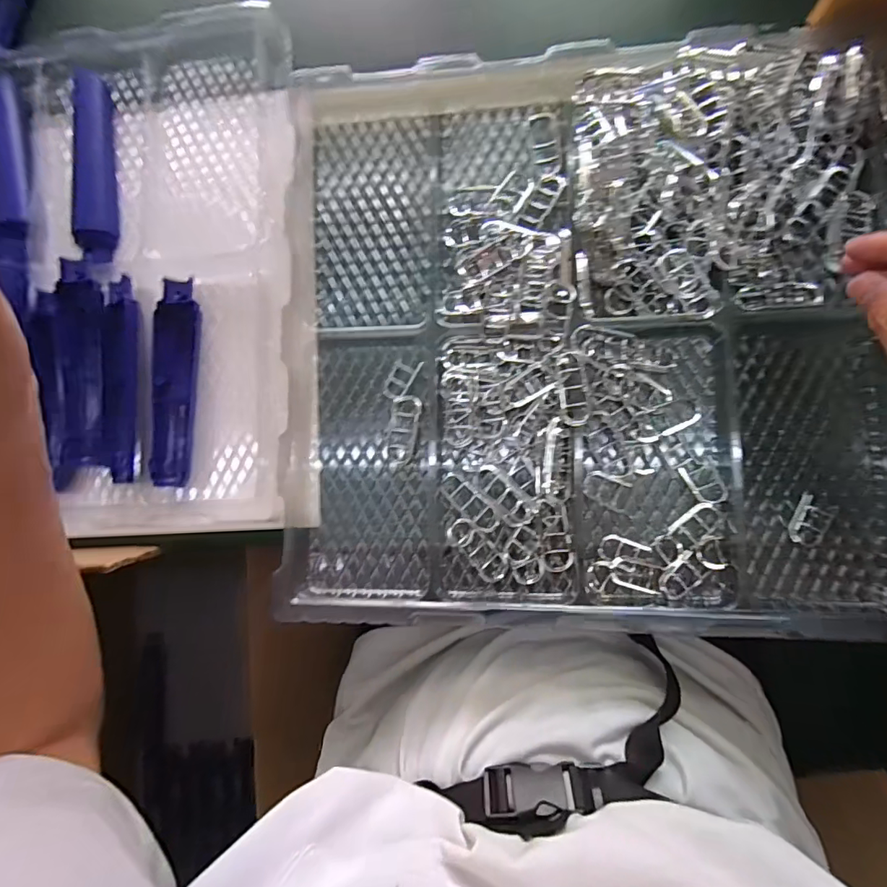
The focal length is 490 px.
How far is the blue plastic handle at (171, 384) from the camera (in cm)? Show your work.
Edges: (176, 280), (172, 487)
Physical size ≈ 16.7 cm
Size in the image = √((176 − 172)² + (487 − 280)²) = 207 px
Depth = focal length × physical size / size in the image = 490 × 16.7 / 207 = 39.5 cm
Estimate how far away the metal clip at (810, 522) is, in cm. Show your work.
Edges: (815, 496), (791, 541)
Physical size ≈ 3.5 cm
Size in the image = √((815 − 791)² + (541 − 496)²) = 51 px
Depth = focal length × physical size / size in the image = 490 × 3.5 / 51 = 33.6 cm
